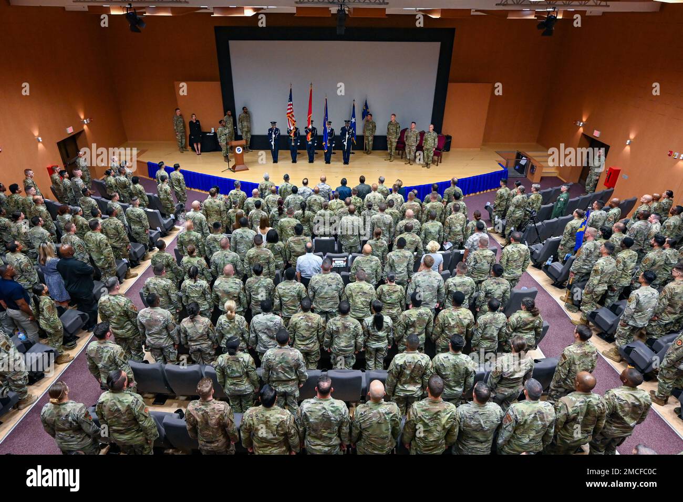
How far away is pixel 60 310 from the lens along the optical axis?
22.8 feet

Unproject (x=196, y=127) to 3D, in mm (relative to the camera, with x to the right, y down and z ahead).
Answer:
(-5017, -4261, 14820)

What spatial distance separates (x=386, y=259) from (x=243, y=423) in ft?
12.4

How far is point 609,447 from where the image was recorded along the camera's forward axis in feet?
15.3

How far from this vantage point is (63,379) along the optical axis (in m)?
6.12

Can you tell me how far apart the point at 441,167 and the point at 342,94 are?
4.27 m

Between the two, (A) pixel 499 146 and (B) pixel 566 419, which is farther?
(A) pixel 499 146

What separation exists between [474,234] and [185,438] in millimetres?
5500

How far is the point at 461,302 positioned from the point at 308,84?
11.7 meters

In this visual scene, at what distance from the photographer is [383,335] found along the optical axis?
5.33 m

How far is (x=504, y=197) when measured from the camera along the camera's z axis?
10.3m

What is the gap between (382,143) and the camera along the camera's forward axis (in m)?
15.5

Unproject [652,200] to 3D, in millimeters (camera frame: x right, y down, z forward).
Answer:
(6797, -1101, 9336)

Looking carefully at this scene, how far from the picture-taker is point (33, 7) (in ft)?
36.8

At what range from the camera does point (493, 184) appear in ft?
44.4

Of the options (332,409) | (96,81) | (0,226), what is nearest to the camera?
(332,409)

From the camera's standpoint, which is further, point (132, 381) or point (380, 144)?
point (380, 144)

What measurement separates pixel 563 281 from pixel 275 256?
561 cm

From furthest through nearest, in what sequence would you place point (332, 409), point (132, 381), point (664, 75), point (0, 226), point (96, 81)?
point (96, 81) > point (664, 75) > point (0, 226) > point (132, 381) > point (332, 409)

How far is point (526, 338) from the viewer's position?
541 cm

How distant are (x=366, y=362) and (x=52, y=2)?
11.3m

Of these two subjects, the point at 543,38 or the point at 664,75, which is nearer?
the point at 664,75

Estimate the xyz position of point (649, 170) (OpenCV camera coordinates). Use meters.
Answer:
(7.87, -2.06, 10.95)
